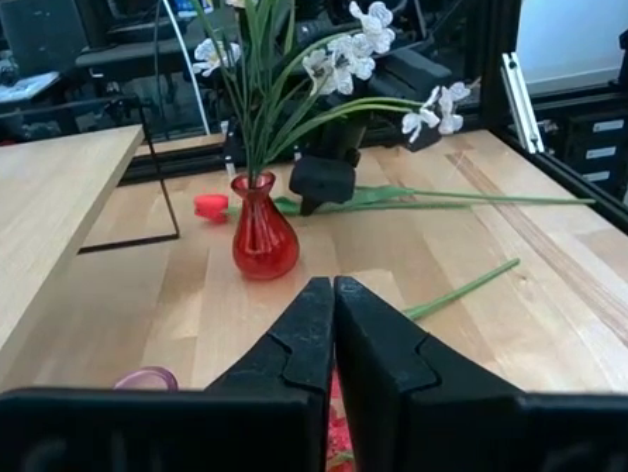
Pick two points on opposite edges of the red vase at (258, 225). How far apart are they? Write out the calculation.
Physical span ~ 5.2 cm
Edges: (238, 226), (290, 225)
Span in pixels = sqrt((290 - 238)**2 + (226 - 225)**2) = 52 px
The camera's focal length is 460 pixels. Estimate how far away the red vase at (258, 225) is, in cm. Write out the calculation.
Distance = focal length * physical span / span in pixels = 460 * 5.2 / 52 = 46.0 cm
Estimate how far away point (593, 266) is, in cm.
41.4
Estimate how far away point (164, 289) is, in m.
0.48
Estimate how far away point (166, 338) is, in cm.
41.7
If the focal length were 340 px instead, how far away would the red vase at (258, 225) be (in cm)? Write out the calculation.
Distance = focal length * physical span / span in pixels = 340 * 5.2 / 52 = 34.0 cm
